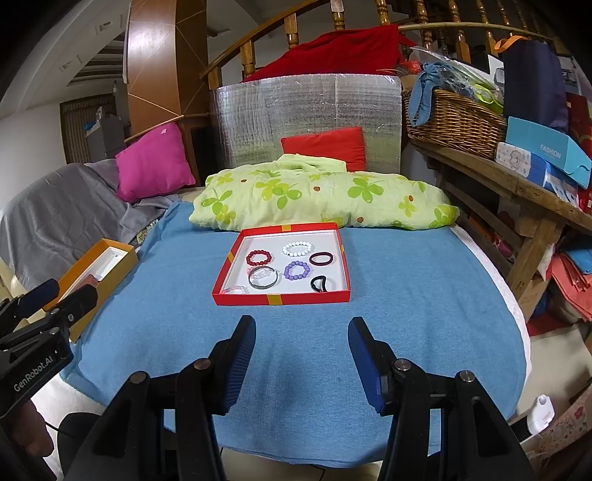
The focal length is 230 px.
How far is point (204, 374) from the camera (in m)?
0.071
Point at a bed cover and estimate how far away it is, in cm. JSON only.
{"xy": [447, 313], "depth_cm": 35.8}
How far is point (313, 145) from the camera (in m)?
1.014
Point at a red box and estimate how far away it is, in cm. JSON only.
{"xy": [321, 228], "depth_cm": 61.3}
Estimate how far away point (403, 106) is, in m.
0.826
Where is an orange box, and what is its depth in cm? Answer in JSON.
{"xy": [110, 261], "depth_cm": 57.7}
